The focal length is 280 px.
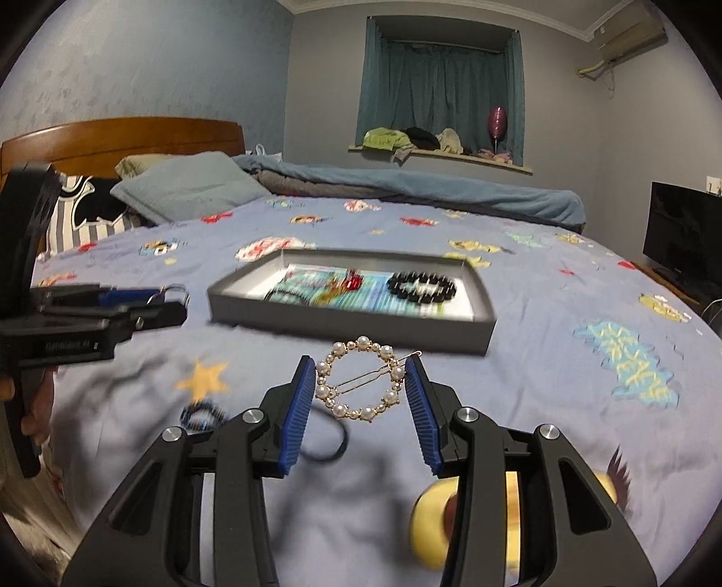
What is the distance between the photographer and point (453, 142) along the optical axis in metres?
2.155

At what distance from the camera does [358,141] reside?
2176mm

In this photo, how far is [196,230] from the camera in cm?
64.6

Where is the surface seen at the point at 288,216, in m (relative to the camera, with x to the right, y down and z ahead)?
(-0.219, -0.250, 0.842)

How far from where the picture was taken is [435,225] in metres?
0.798

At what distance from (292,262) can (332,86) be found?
2.413 metres

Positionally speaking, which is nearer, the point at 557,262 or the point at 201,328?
the point at 201,328

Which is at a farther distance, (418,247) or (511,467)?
(418,247)

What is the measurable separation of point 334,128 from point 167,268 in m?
2.278

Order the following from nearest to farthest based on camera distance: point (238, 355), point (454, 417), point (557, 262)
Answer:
point (454, 417), point (238, 355), point (557, 262)

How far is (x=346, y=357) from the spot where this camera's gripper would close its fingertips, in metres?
0.102

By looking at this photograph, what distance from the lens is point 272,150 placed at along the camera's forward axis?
216.0 centimetres

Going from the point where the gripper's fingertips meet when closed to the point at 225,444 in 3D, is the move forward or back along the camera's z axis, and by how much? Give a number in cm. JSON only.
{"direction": "back", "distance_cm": 6.7}

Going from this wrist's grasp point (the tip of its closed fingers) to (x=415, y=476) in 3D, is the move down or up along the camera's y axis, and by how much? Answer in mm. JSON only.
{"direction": "down", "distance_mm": 65}

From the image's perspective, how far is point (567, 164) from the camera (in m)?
1.697

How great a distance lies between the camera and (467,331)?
8.71 inches

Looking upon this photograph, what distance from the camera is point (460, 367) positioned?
210 millimetres

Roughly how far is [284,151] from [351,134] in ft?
2.241

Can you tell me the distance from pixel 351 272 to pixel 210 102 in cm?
183.1

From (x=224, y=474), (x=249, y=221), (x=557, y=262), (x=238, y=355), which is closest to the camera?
(x=224, y=474)

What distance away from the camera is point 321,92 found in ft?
6.694

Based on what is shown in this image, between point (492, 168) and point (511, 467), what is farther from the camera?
point (492, 168)

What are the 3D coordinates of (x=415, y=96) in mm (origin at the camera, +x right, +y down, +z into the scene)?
(612, -2100, 2342)

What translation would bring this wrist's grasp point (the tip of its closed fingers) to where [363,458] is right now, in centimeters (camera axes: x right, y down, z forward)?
(0.3, 5.8, 1.2)

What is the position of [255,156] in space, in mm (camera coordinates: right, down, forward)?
(-584, -802, 1376)

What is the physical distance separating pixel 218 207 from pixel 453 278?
0.876 m

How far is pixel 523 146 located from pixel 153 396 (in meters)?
2.636
